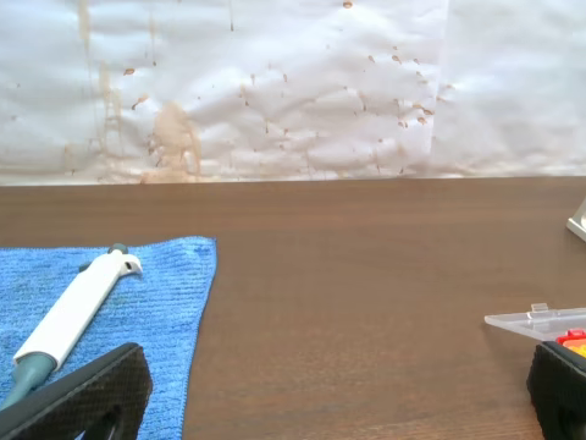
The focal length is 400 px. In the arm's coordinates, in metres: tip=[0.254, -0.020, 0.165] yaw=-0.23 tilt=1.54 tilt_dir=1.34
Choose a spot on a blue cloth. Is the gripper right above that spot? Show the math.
Blue cloth: at (9, 282)
Where the gripper would land: below the picture
Error right in the picture: about -0.313 m
Error up in the picture: about 0.212 m
Picture right, in the arm's axes = (cos(yaw), sin(yaw)) = (cos(-0.23), sin(-0.23)) = (0.974, -0.228)
Picture up, in the arm's axes = (-sin(yaw), cos(yaw)) = (0.228, 0.974)
Move = error right * picture right + error up * picture up = -0.313 * (0.974, -0.228) + 0.212 * (0.228, 0.974) = (-0.257, 0.278) m
Goal = tip + move = (0.254, -0.020) + (-0.257, 0.278) = (-0.003, 0.258) m
Distance to move = sqrt((-0.257)^2 + 0.278^2) = 0.379 m
Lined up (within 0.02 m)? 0.379 >= 0.02, so no
